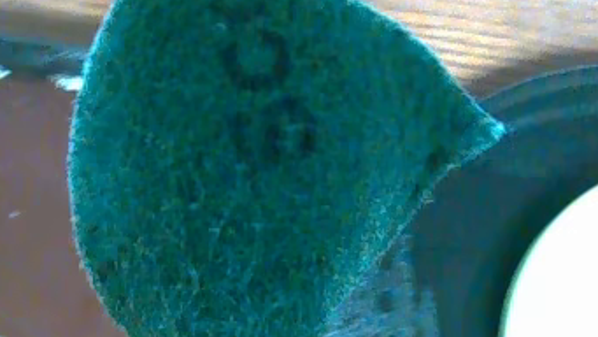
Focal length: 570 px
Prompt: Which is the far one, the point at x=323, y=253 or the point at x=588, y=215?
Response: The point at x=588, y=215 lies farther out.

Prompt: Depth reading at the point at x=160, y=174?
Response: It's roughly 73 mm from the lens.

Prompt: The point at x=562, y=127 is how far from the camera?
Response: 304 mm, roughly.

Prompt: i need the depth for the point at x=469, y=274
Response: Roughly 286 mm.

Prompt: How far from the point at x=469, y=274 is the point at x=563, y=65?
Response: Approximately 123 mm.

